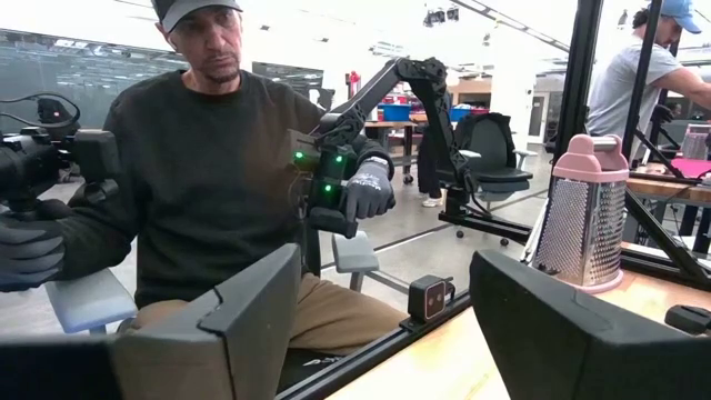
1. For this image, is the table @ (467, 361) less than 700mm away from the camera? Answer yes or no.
Yes.
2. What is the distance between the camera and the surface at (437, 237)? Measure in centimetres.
Close to 346.4cm.
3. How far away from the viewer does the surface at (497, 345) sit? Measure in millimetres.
Roughly 88mm.
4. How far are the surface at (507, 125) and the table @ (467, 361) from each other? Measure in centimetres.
About 343.9cm.
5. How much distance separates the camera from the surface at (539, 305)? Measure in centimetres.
Depth: 7.1cm.
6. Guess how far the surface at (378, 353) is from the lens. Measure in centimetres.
Its depth is about 39.8cm.
